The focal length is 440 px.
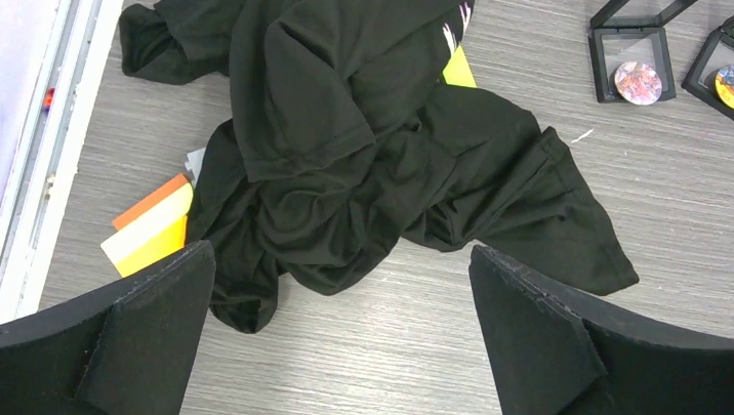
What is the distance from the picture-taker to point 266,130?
30.6 centimetres

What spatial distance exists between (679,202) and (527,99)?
6.41 inches

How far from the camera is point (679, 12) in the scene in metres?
0.402

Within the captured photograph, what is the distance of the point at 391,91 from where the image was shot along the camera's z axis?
33.3 cm

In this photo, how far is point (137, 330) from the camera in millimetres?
95

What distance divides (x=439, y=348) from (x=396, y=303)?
0.166ft

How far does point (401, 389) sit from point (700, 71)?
0.395 m

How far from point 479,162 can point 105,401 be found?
0.324 meters

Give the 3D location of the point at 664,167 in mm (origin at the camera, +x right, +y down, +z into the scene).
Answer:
(268, -36, 407)

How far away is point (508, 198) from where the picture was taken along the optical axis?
0.370 m

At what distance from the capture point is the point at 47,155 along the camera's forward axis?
358 mm

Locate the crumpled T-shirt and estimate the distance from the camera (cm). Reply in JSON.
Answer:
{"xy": [344, 126], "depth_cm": 29.8}

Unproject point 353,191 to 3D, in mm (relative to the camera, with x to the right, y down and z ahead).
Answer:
(-11, -13, 340)

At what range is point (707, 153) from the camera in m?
0.413

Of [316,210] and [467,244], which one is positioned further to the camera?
[467,244]

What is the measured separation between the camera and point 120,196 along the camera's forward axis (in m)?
0.356

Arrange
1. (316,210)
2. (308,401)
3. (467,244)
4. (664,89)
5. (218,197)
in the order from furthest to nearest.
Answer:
1. (664,89)
2. (467,244)
3. (308,401)
4. (316,210)
5. (218,197)
